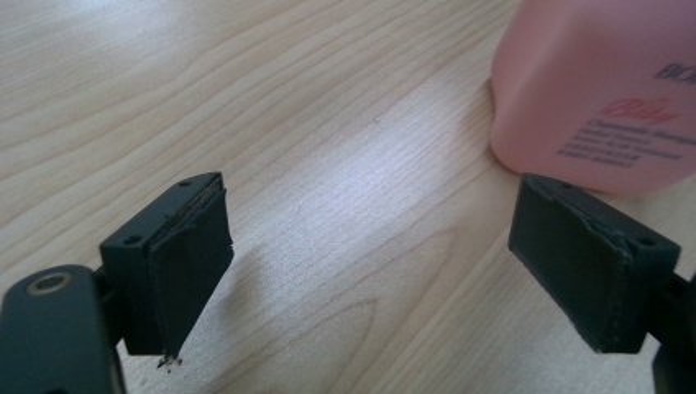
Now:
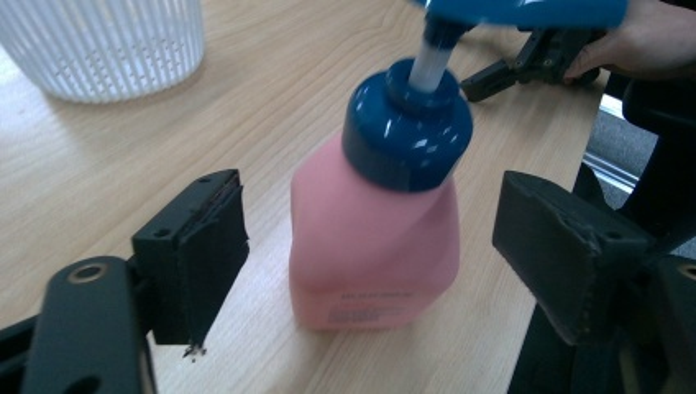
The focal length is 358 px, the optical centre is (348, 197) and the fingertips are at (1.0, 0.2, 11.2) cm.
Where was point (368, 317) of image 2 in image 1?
[621, 157]
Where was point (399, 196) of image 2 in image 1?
out of view
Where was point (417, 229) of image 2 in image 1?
out of view
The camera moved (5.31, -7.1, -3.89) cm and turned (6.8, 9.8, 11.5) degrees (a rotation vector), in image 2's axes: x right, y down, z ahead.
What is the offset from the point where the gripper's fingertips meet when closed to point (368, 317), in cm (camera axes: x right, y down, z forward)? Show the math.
Same point in image 1: (621, 157)
Lens distortion: small
With the camera's turn undone = (621, 157) rotated by (-6.8, -9.8, -11.5) degrees = (525, 160)
Shift in x = 525 - 368 = 157 px
Pixels from centre = 525 - 348 = 177 px
Depth = (focal length * move right - pixels from centre * move ahead) / shift = (358 * 5.31 - 177 * (-3.89)) / 157 = (1900.98 - (-688.53)) / 157 = 2589.51 / 157 = 16.5 cm
Right of the camera = (x - centre x) * depth / focal length = (368 - 348) * 16.5 / 358 = 0.9 cm
Down from the camera = (y - centre y) * depth / focal length = (317 - 197) * 16.5 / 358 = 5.5 cm
From the fingertips = (right, down, depth) - fingertips = (0.9, 5.5, 16.5) - (1.0, 0.2, 11.2) = (-0.1, 5.3, 5.3) cm
Is that point where the fingertips would close? no
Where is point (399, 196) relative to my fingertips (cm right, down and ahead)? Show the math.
Same point in image 1: out of view, so can't triangulate
Depth: about 11.2 cm
Right of the camera = (x - centre x) * depth / focal length = (399 - 348) * 11.2 / 358 = 1.6 cm
Down from the camera = (y - centre y) * depth / focal length = (196 - 197) * 11.2 / 358 = 0.0 cm
From the fingertips = (right, down, depth) - fingertips = (1.6, 0.0, 11.2) - (1.0, 0.2, 11.2) = (0.6, -0.2, 0.0) cm
Is that point where the fingertips would close? yes
